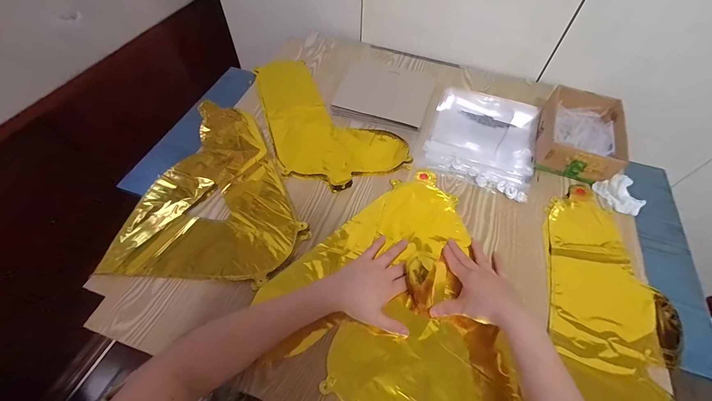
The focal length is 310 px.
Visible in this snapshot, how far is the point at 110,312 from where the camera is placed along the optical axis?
1.403ft

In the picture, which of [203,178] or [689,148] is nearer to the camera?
[203,178]

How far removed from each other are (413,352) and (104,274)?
1.499 feet

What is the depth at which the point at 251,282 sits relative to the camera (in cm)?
45.7

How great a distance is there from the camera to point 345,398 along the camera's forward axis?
0.39 m

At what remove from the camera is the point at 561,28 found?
684 millimetres

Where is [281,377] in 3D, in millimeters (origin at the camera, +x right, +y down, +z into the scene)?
(-95, 226, 396)

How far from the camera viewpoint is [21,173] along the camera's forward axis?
2.452 ft

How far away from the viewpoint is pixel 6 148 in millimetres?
698

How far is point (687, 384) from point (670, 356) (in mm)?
284

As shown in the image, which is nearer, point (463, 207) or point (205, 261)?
point (205, 261)

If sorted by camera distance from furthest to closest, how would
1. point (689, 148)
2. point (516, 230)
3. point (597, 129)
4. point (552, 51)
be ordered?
1. point (689, 148)
2. point (552, 51)
3. point (597, 129)
4. point (516, 230)

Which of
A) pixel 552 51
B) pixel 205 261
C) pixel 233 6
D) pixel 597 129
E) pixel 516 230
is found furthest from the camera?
pixel 233 6

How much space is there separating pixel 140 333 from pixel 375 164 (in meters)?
0.45

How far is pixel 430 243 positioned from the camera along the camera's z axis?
19.91 inches

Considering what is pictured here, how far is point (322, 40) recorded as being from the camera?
0.82m

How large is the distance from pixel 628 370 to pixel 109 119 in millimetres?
1223

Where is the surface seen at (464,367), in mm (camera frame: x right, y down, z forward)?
(143, 219, 408)

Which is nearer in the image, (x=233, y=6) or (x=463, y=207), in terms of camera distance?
(x=463, y=207)

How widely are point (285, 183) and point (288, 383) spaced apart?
1.042ft

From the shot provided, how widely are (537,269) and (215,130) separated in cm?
63.8

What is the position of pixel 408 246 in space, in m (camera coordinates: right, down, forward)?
(0.086, 0.075, 0.505)

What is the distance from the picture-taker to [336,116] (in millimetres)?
665
